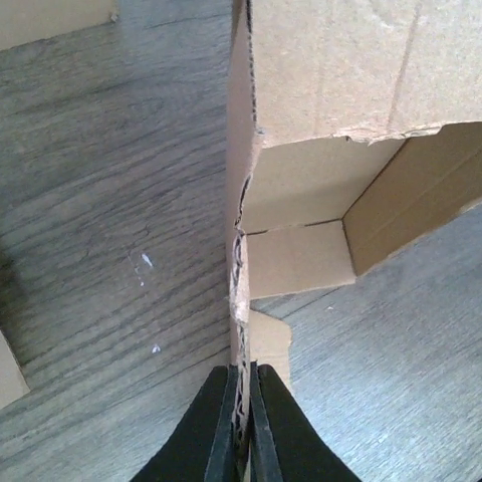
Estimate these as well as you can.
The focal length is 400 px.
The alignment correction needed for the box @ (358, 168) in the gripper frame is 60 mm right and 22 mm up.
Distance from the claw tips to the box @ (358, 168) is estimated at 143 mm.
